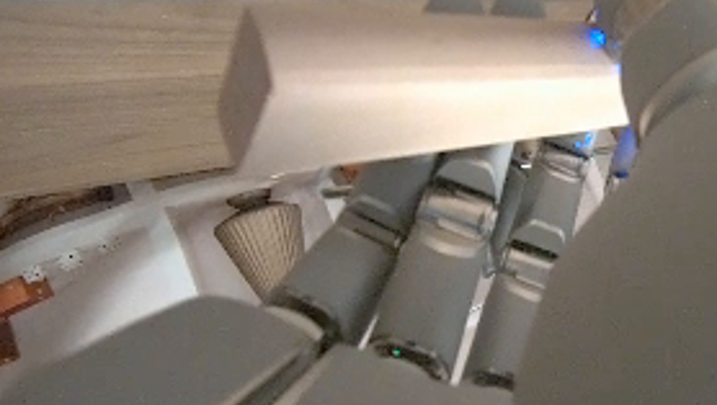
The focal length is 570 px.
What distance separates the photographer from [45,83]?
0.43m

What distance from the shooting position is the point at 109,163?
55.1 cm

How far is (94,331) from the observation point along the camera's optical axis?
0.55m

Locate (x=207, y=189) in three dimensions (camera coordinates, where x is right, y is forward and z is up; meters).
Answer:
(-0.126, 0.605, 0.008)

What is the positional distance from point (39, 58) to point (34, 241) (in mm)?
210

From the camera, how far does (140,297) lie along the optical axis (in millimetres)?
565

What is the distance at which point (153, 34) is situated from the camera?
1.333 feet

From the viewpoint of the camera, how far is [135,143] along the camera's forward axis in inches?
20.82

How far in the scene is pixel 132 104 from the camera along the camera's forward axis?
0.48 m

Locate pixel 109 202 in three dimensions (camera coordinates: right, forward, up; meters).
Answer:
(-0.196, 0.587, -0.004)

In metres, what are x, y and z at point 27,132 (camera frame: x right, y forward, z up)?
(-0.204, 0.478, 0.039)

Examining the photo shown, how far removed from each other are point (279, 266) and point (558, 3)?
0.35 m

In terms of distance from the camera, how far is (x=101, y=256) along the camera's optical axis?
0.57 metres

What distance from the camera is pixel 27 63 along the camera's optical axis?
0.41m
